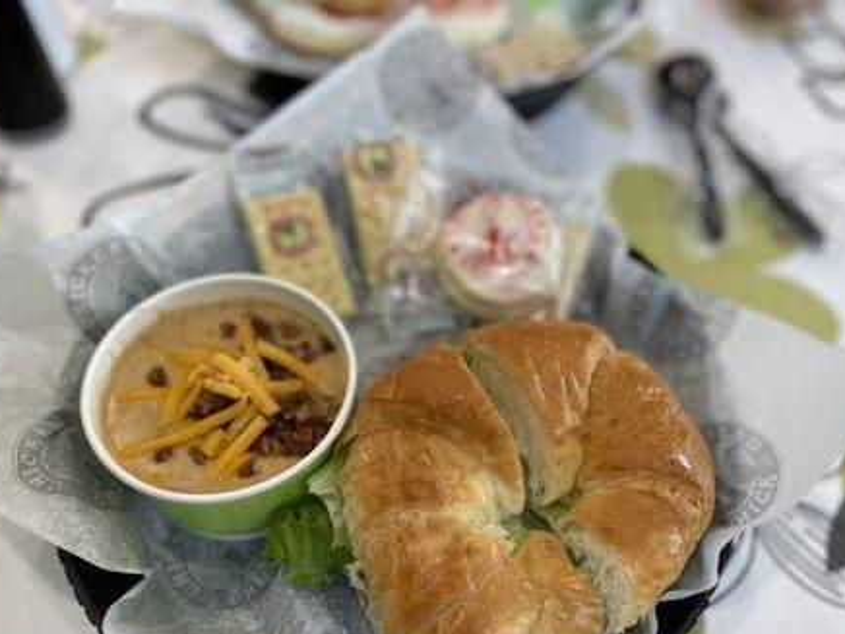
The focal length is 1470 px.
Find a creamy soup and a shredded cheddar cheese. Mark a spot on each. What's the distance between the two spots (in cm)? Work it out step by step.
Creamy soup: pixel (221, 396), depth ≈ 51.4 cm
Shredded cheddar cheese: pixel (185, 433), depth ≈ 50.9 cm
Gap across the image ≈ 1.8 cm
Depth gap = 51.4 - 50.9 = 0.5 cm
Straight-line distance = √(gap across the image² + depth gap²) = √(1.8² + 0.5²) = 1.9 cm
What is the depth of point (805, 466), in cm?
51.2
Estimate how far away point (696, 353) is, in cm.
55.4
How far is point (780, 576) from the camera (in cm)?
53.8
